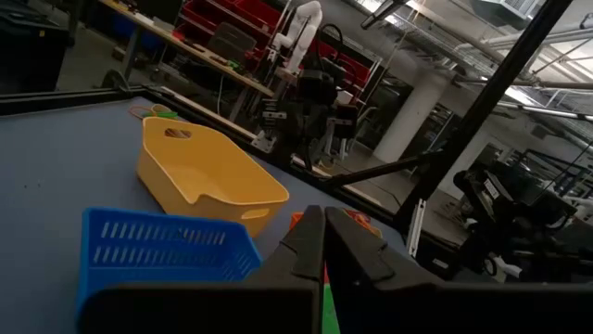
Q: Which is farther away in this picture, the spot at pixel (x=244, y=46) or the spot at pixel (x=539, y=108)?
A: I think the spot at pixel (x=539, y=108).
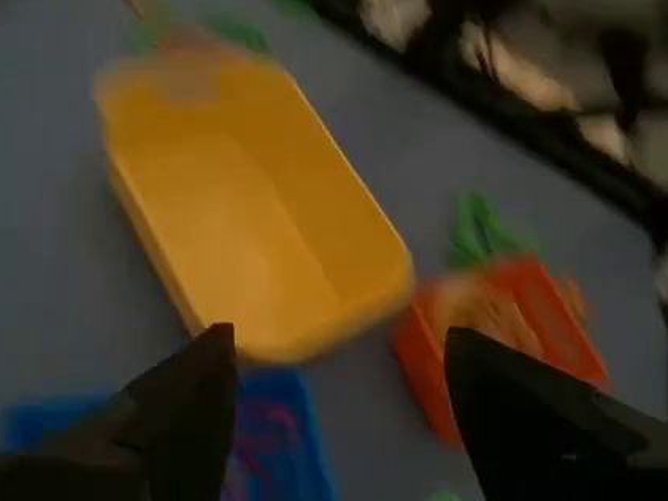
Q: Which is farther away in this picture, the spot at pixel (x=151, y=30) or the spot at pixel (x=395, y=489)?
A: I think the spot at pixel (x=151, y=30).
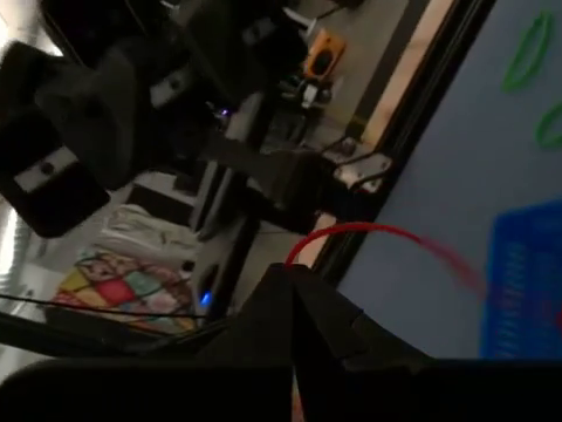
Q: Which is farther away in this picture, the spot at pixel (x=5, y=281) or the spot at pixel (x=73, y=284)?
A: I think the spot at pixel (x=5, y=281).
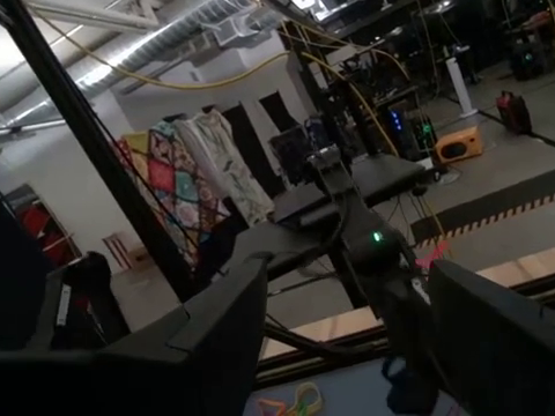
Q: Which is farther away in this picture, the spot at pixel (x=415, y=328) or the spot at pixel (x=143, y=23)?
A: I think the spot at pixel (x=143, y=23).
